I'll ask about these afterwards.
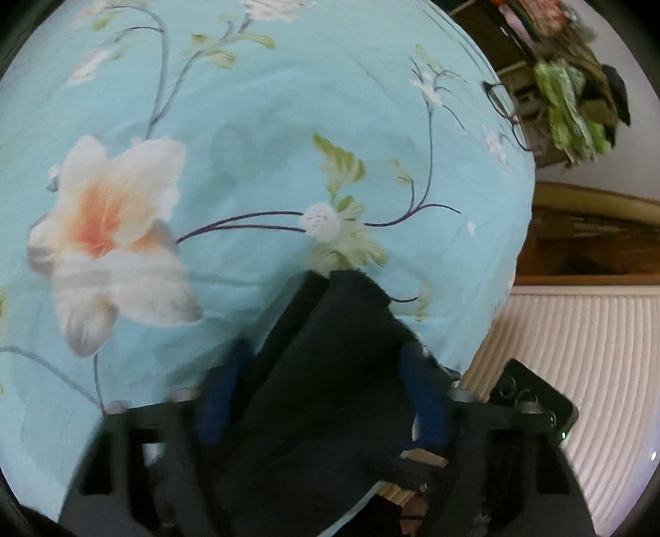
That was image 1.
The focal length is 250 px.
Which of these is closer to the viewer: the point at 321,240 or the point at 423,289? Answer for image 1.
The point at 321,240
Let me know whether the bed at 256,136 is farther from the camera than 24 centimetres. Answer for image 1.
Nope
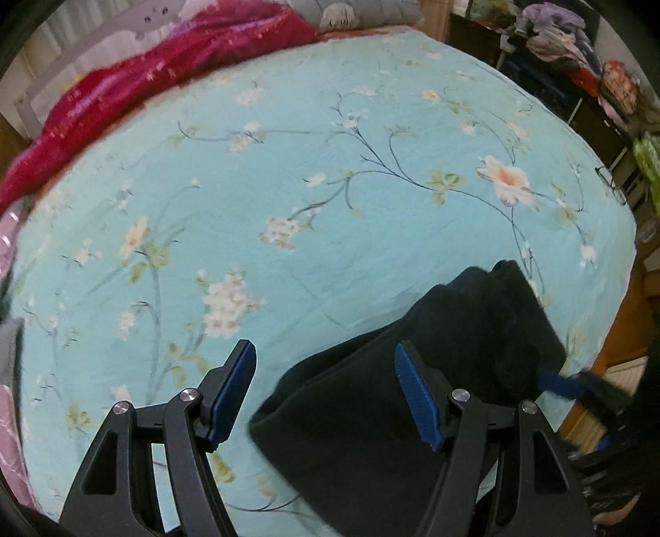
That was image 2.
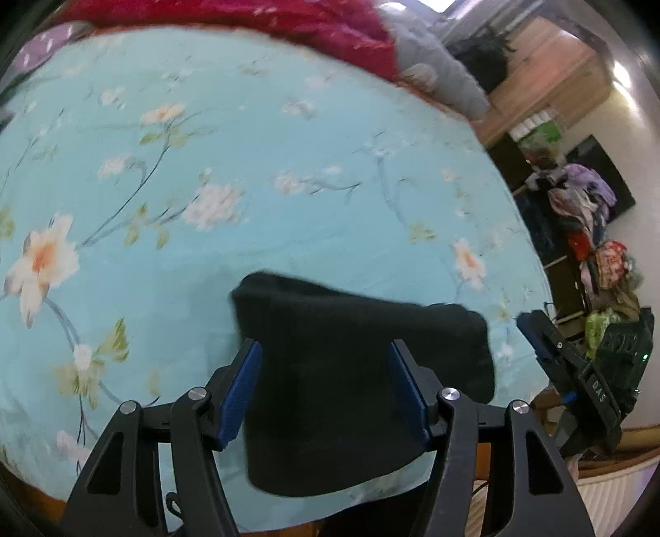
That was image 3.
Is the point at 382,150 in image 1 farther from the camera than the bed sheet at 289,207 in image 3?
Nope
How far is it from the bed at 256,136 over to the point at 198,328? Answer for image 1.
9.5 centimetres
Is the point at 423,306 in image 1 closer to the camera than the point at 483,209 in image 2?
Yep
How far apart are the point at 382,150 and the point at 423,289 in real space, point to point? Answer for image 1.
8.8 centimetres
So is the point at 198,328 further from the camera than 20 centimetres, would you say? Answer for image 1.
Nope
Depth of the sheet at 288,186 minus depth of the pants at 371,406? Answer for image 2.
14.3 centimetres
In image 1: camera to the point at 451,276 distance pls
16.2 centimetres
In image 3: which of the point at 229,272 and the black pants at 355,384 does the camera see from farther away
The point at 229,272
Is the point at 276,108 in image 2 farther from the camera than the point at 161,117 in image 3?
Yep
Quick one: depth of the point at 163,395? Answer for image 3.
15.4 centimetres
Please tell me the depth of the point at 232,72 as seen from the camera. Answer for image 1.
10.2 centimetres
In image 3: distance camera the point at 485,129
162.9 centimetres
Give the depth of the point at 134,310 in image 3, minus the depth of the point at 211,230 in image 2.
-9.9 centimetres
